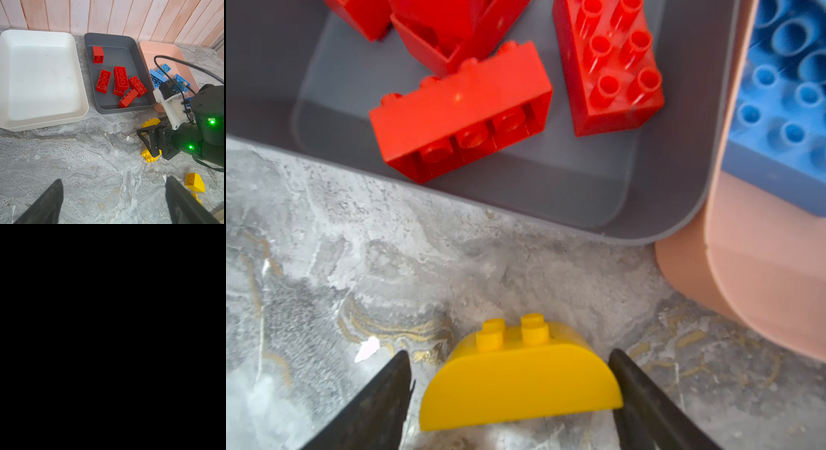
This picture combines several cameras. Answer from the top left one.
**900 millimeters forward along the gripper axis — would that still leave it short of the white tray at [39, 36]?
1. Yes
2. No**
2. No

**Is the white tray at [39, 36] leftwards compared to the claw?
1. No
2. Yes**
2. Yes

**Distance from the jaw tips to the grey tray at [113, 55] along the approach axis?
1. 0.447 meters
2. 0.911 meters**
1. 0.447 meters

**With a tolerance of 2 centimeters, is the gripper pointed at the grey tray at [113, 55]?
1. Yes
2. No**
2. No

